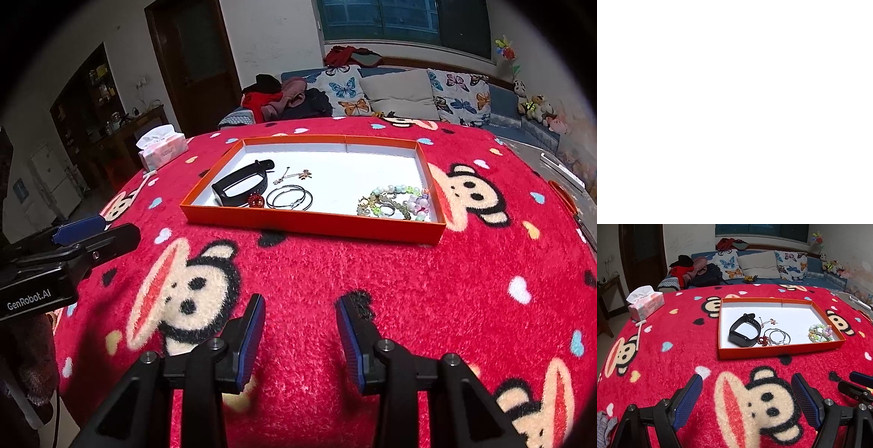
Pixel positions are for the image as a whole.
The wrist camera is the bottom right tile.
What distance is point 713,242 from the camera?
1626 millimetres

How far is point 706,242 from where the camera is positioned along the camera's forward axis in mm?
1602

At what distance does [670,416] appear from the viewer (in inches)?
2.54

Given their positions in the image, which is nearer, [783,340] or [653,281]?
[783,340]

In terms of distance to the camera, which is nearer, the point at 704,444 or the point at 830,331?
the point at 704,444

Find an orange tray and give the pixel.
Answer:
[780,348]

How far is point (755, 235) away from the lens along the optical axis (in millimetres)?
2031

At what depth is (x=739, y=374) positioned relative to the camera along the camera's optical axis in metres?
0.224

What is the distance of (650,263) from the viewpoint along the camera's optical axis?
5.479 ft

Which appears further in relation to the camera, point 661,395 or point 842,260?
point 842,260

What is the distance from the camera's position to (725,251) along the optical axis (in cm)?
157.1

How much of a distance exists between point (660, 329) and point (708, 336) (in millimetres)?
149

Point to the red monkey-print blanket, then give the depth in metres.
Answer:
[682,357], 0.254 metres

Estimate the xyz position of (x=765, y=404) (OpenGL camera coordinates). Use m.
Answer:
(0.046, -0.106, -0.180)

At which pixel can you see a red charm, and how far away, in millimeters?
(763, 341), 277 millimeters

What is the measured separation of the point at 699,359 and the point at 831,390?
26.4 cm

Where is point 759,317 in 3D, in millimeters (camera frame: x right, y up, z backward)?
(65, 50, -347)

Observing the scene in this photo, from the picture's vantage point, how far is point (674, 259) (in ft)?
5.410

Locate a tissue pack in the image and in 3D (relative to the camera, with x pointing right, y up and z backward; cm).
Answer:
[646,302], at (-29.6, 11.0, -35.7)

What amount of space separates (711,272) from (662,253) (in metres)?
1.032

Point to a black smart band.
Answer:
(744, 330)

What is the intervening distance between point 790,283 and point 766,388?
5.707ft
